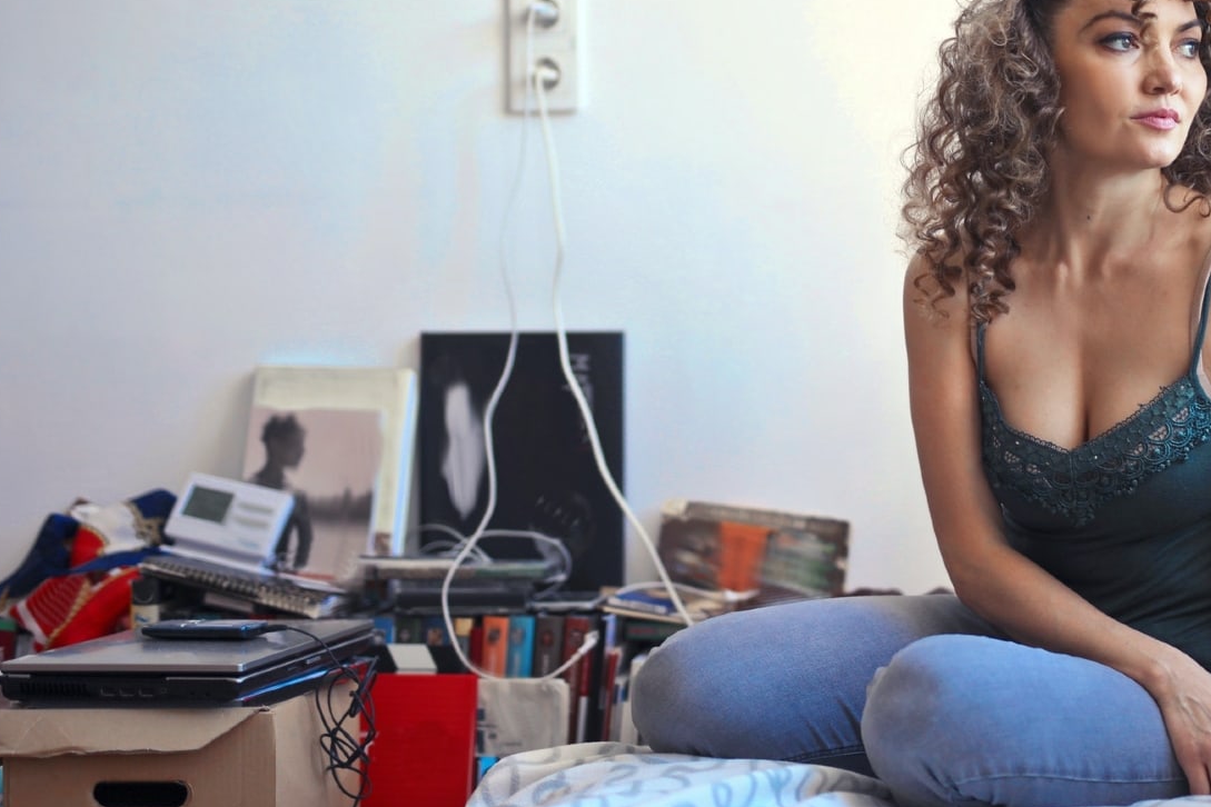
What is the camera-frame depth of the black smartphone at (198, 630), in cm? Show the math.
Edges: (141, 629), (271, 630)
Physical size parallel to the image plane: about 13.7 cm
Apparent size = sqrt((271 - 141)^2 + (630 - 629)^2) = 130 px
Focal length: about 1360 px
Distance = focal length * physical size / apparent size = 1360 * 13.7 / 130 = 143.3 cm
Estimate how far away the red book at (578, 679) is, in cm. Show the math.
Edges: (580, 615), (575, 743)
Physical size parallel to the image plane: about 17.3 cm
Apparent size = sqrt((580 - 575)^2 + (743 - 615)^2) = 128 px
Distance = focal length * physical size / apparent size = 1360 * 17.3 / 128 = 183.8 cm
